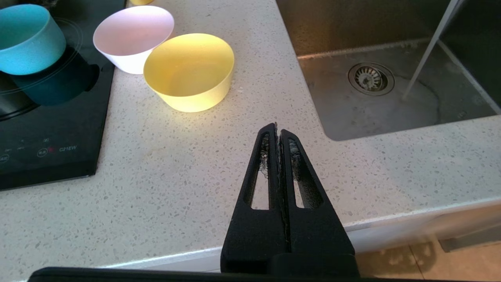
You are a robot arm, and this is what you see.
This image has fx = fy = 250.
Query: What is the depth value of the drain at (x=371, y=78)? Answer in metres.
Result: 0.655
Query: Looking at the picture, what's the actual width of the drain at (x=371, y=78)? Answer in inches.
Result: 4.5
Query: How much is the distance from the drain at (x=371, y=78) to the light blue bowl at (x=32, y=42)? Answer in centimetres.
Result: 69.0
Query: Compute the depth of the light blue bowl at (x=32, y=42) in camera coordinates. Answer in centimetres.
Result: 35.6
